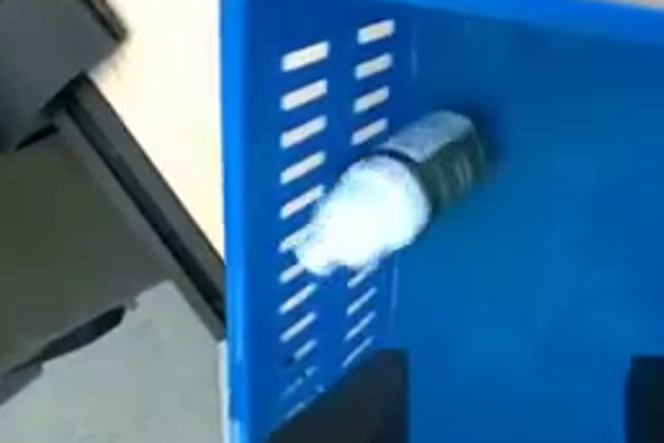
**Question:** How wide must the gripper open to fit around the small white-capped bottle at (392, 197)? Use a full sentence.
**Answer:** Measured across, the small white-capped bottle at (392, 197) comes to 1.9cm.

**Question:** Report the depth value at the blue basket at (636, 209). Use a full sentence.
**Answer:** The blue basket at (636, 209) appears at a camera distance of 18.5cm.

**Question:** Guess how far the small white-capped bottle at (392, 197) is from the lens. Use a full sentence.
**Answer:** The distance between the lens and the small white-capped bottle at (392, 197) is 15.9cm.

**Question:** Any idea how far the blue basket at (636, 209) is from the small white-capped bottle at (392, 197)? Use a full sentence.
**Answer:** The straight-line distance between the blue basket at (636, 209) and the small white-capped bottle at (392, 197) is 5.9cm.

